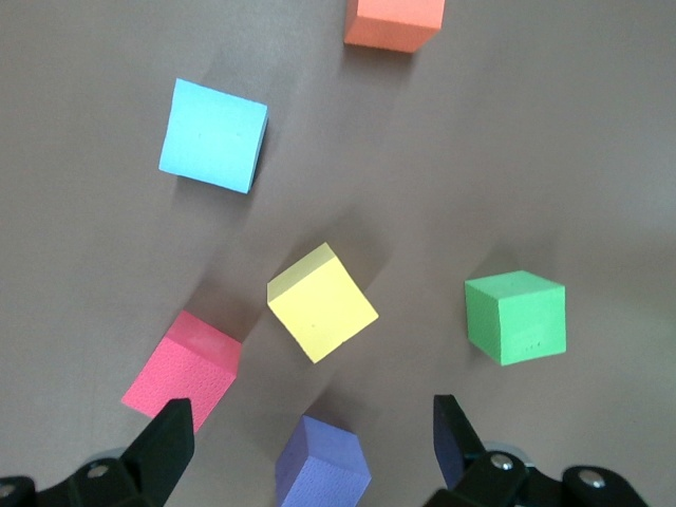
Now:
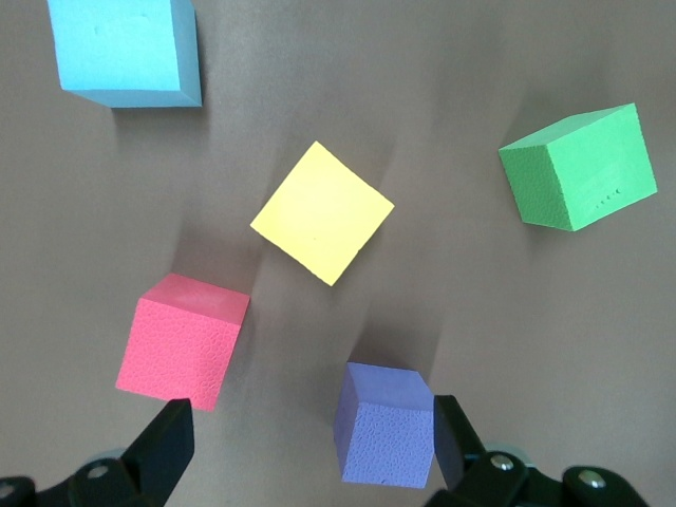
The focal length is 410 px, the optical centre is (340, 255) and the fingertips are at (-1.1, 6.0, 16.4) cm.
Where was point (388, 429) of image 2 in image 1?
[325, 482]
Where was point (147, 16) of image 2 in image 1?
[240, 136]
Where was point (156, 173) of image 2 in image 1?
[197, 230]
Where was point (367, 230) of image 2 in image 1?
[352, 329]
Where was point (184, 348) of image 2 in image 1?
[186, 383]
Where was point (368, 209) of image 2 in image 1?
[357, 313]
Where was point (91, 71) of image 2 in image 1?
[185, 162]
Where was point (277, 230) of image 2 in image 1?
[286, 312]
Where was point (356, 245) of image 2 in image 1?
[341, 338]
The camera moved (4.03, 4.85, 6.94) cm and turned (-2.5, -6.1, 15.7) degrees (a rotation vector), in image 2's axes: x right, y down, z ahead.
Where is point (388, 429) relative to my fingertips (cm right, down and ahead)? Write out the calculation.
In image 1: (325, 482)
Lens distortion: small
With the camera's turn undone = (325, 482) rotated by (2.5, 6.1, -15.7) degrees = (427, 451)
Disparity in x = 427 - 388 = 39 px
Pixels from centre = 427 - 340 = 87 px
Depth = (focal length * move right - pixels from centre * move ahead) / disparity = (410 * 4.03 - 87 * 6.94) / 39 = (1652.3 - 603.78) / 39 = 1048.52 / 39 = 26.9 cm
Right of the camera = (x - centre x) * depth / focal length = (388 - 340) * 26.9 / 410 = 3.1 cm
Down from the camera = (y - centre y) * depth / focal length = (429 - 255) * 26.9 / 410 = 11.4 cm
From the fingertips = (right, down, depth) - fingertips = (3.1, 11.4, 26.9) - (-1.1, 6.0, 16.4) = (4.2, 5.4, 10.5) cm
Would the fingertips close on that exact spot? no
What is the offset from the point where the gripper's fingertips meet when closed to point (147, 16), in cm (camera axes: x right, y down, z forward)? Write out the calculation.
In image 1: (240, 136)
Lens distortion: small
With the camera's turn undone = (240, 136) rotated by (2.5, 6.1, -15.7) degrees = (254, 145)
Disparity in y = 145 - 16 = 129 px
Pixels from centre = 145 - 255 = -110 px
Depth = (focal length * move down - pixels from centre * move ahead) / disparity = (410 * 4.85 - (-110) * 6.94) / 129 = (1988.5 - (-763.4)) / 129 = 2751.9 / 129 = 21.3 cm
Right of the camera ~ -10.2 cm
Down from the camera ~ -12.6 cm
From the fingertips = (right, down, depth) - fingertips = (-10.2, -12.6, 21.3) - (-1.1, 6.0, 16.4) = (-9.1, -18.6, 4.9) cm
Would the fingertips close on that exact spot? no
